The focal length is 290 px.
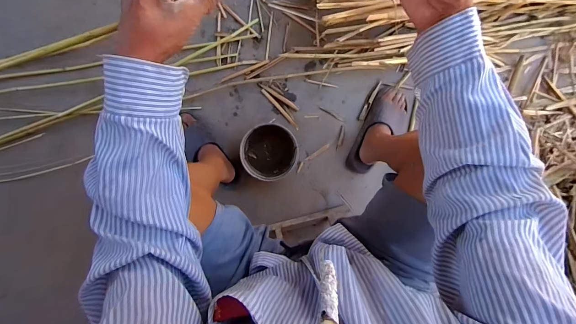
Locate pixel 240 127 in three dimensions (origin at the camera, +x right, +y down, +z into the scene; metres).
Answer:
(-0.140, -0.102, 0.854)

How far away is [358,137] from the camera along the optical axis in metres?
0.877

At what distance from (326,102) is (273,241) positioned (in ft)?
1.584

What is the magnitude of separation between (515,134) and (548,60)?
0.912 m

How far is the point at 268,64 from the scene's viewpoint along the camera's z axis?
840 mm

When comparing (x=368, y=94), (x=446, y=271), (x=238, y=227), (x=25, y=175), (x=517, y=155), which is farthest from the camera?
(x=25, y=175)

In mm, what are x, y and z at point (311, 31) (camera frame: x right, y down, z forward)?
(70, -380, 831)

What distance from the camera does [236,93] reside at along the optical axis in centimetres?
84.8

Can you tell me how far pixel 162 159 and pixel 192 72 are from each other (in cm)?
56.3

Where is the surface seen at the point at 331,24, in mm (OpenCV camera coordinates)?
(111, -350, 727)

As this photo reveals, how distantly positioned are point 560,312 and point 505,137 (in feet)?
0.578

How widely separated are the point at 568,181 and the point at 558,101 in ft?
0.866

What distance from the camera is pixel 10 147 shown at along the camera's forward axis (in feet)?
2.858

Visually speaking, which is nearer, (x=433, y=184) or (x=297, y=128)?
(x=433, y=184)

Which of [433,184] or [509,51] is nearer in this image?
[433,184]

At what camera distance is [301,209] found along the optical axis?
891 mm

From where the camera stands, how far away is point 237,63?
0.838 metres

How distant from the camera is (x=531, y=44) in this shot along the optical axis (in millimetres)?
914

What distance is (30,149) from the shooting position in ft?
3.012

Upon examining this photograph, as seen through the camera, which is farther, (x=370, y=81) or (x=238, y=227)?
(x=370, y=81)

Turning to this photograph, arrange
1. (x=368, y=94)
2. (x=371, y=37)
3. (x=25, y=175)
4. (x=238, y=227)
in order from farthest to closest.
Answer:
(x=25, y=175), (x=368, y=94), (x=371, y=37), (x=238, y=227)

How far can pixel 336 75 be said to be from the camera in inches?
33.95

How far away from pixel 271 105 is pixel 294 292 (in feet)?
1.930
